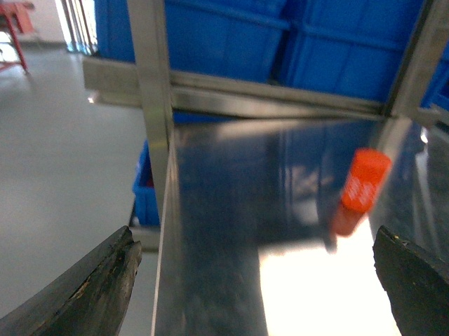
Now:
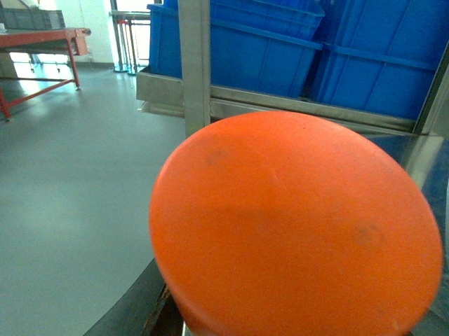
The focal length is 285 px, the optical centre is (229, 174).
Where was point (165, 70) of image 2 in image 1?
[117, 53]
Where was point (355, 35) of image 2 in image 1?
[323, 13]
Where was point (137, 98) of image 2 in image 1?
[87, 87]
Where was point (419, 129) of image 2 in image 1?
[388, 112]
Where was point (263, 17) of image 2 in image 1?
out of view
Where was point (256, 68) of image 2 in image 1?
[219, 50]
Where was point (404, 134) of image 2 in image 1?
[374, 117]
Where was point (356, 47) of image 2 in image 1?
[324, 26]
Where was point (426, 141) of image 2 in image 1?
[395, 124]
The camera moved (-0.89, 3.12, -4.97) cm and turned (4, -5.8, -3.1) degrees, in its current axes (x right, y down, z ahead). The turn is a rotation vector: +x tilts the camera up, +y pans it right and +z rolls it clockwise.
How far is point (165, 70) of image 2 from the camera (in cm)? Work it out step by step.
Same point in image 1: (117, 53)
Lens distortion: small
With the camera's turn undone = (117, 53) rotated by (-4, 5.8, 3.1) degrees = (157, 75)
Parallax in x = 157 - 165 = -8 px, too small to triangulate
Depth by eye ≈ 75.9 cm
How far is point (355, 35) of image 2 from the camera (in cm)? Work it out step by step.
Same point in image 1: (323, 13)
Lens distortion: small
With the camera's turn undone = (323, 13) rotated by (-4, 5.8, 3.1) degrees = (360, 38)
Parallax in x = 360 - 355 = 5 px, too small to triangulate
Depth by eye ≈ 69.8 cm
